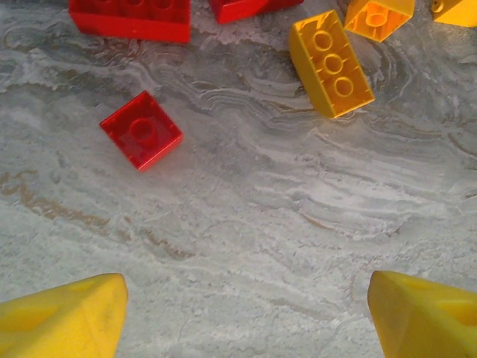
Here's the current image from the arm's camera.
**From the camera's view, which side of the orange brick located at (330, 63) should you push, left or right, to slide it away from the small red square brick located at (141, 139)?
1. right
2. left**
2

**If this photo were flipped vertically, which side would the orange brick located at (330, 63) be on, left or right?
1. left
2. right**
2

